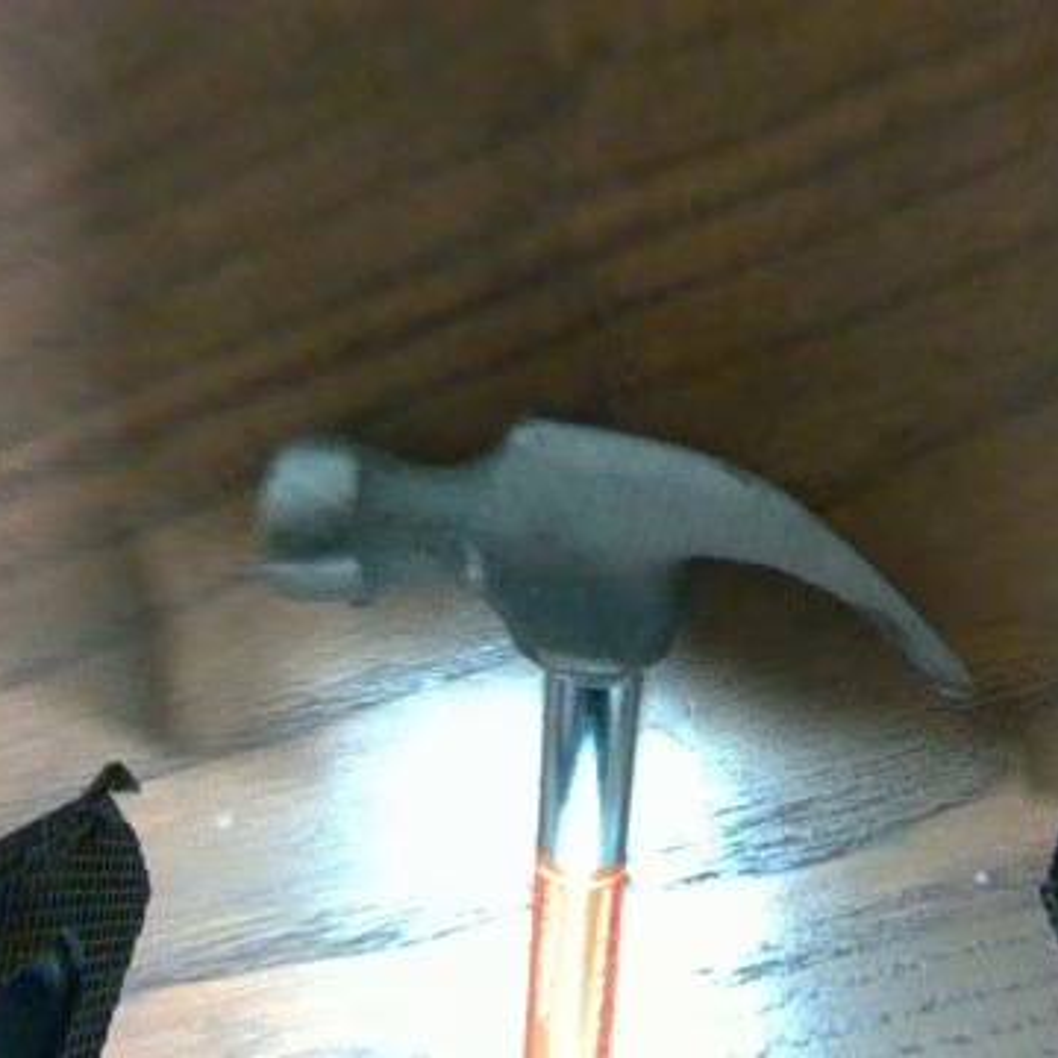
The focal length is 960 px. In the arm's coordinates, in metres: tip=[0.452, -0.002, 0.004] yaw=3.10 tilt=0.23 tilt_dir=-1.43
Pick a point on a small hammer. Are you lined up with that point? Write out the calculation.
Small hammer: pixel (568, 524)
Where the gripper would land: (589, 834)
Gap right in the picture ≈ -0.002 m
Gap up in the picture ≈ 0.034 m
Picture right, in the arm's axes = (cos(yaw), sin(yaw)) = (cos(3.10), sin(3.10)) = (-0.999, 0.042)
Picture up, in the arm's axes = (-sin(yaw), cos(yaw)) = (-0.042, -0.999)
Move = gap right × picture right + gap up × picture up = -0.002 × (-0.999, 0.042) + 0.034 × (-0.042, -0.999) = (0.001, -0.034) m
Target = tip + move = (0.452, -0.002) + (0.001, -0.034) = (0.453, -0.036) m
Length of the move = √(0.001² + (-0.034)²) = 0.034 m
Lined up (within 0.02 m)? 0.034 ≥ 0.02, so no
